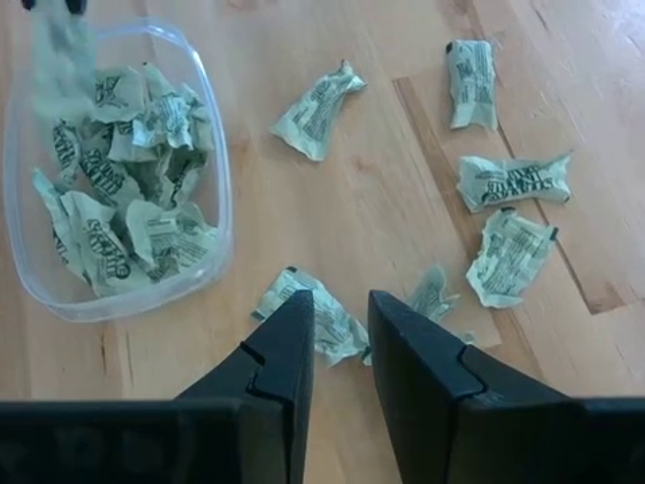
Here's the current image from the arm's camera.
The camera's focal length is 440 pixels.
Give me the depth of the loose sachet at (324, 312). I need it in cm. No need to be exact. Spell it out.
twenty centimetres

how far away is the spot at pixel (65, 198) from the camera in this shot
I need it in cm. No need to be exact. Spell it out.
nineteen centimetres

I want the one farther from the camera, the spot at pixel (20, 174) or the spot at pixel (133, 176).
the spot at pixel (20, 174)

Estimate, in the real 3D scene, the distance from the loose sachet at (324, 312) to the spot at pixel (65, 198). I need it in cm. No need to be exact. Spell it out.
thirteen centimetres

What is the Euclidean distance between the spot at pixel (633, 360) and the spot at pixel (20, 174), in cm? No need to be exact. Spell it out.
thirty-three centimetres

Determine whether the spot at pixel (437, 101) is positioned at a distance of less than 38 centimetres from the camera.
yes

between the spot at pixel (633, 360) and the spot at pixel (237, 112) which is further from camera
the spot at pixel (237, 112)

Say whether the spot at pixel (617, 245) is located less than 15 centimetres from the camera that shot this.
no

